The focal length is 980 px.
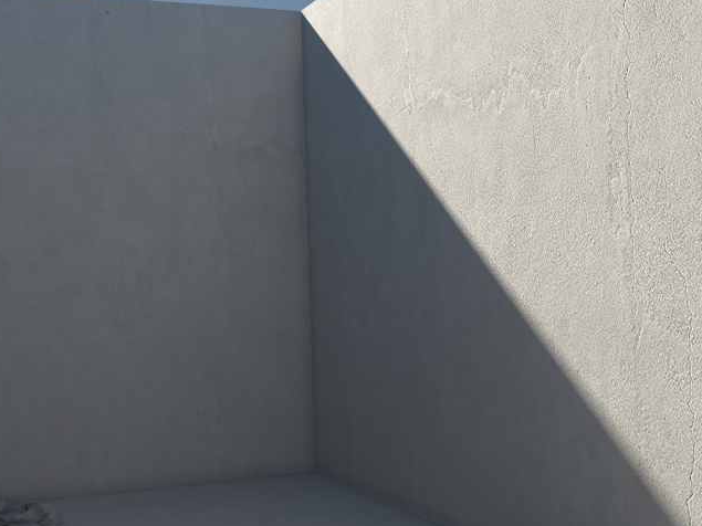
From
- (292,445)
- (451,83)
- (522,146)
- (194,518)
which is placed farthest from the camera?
(292,445)

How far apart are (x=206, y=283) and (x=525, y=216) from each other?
2.30m

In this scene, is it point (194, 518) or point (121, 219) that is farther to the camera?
point (121, 219)

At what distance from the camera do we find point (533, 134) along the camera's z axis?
3.82m

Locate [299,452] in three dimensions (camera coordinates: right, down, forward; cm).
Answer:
(-31, 113, 579)

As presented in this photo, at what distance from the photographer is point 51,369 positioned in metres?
5.20

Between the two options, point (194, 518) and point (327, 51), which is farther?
point (327, 51)

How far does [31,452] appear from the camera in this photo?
16.9 ft

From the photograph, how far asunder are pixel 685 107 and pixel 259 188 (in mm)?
3052

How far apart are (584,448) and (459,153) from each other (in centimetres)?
140

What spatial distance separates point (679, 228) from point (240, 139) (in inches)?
122

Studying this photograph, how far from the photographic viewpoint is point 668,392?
10.5 ft

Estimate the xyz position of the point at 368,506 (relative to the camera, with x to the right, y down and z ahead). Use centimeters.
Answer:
(9, 122, 488)

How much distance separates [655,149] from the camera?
10.6ft

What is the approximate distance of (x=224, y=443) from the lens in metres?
5.60

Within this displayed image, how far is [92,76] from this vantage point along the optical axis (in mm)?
5341

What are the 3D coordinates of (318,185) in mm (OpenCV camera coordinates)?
(-188, -452, 5694)

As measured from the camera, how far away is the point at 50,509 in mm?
4754

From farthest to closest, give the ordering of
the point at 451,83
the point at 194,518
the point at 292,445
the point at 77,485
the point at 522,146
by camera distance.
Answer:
the point at 292,445
the point at 77,485
the point at 194,518
the point at 451,83
the point at 522,146

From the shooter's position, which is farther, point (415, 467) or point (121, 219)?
point (121, 219)

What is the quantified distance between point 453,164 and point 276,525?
1846 millimetres

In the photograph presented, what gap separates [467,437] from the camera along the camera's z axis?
14.1 feet

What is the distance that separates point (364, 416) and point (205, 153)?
5.76 ft
